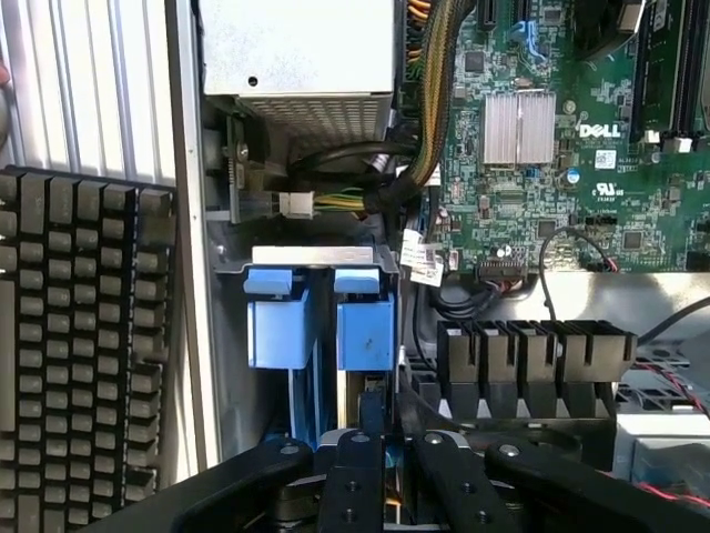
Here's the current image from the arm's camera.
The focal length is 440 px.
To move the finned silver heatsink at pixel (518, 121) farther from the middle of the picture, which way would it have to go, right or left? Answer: Right.
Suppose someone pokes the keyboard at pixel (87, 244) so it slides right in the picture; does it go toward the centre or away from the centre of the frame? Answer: Toward the centre.
